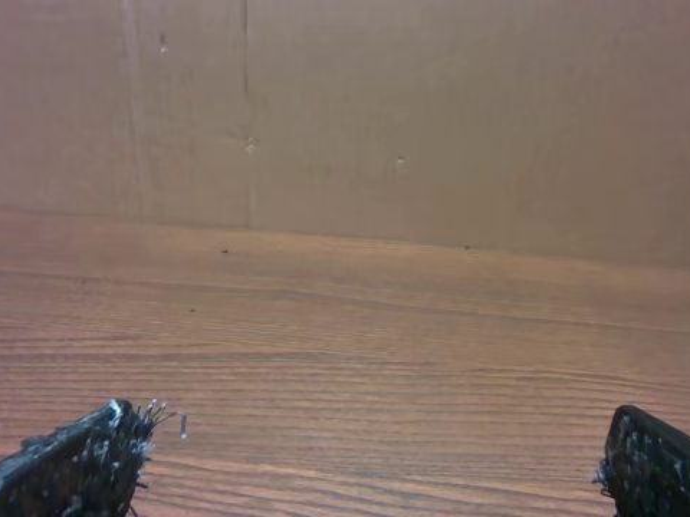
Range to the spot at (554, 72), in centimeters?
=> 52.7 cm or so.
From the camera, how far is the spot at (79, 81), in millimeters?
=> 588 mm, roughly.
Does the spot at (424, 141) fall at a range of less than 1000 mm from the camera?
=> yes
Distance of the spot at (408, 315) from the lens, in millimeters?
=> The camera is 465 mm from the spot at (408, 315).
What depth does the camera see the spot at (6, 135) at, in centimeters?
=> Its depth is about 62.6 cm.
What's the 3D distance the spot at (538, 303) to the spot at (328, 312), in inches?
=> They're about 9.0 in apart.
